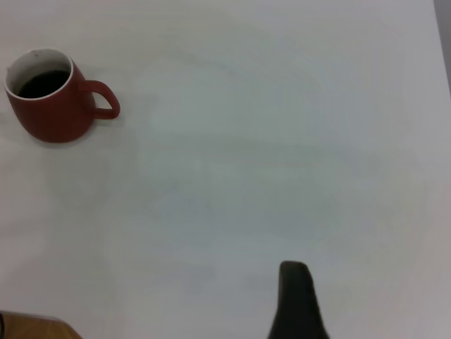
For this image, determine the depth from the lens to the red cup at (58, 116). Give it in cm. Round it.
I'd estimate 52 cm.
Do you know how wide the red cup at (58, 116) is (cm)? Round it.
That'd be about 9 cm.
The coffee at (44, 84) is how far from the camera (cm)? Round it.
55 cm.
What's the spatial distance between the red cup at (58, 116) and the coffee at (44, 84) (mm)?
67 mm or so.
